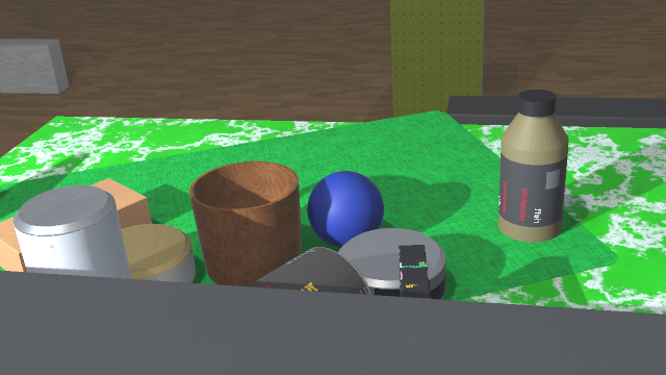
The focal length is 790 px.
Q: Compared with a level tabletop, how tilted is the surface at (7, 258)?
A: ~90 deg.
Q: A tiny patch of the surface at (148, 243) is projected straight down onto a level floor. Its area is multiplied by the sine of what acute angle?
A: ~90 deg.
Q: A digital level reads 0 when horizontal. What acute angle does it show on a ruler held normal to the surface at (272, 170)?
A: ~2 deg.
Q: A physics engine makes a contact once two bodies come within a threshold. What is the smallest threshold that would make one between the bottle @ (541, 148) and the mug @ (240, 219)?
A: ~0.174 m.
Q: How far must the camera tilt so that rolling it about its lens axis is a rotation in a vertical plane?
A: ~27 deg.
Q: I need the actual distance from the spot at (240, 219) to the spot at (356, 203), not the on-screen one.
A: ~0.101 m.
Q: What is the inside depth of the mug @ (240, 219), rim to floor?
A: ~0.072 m.
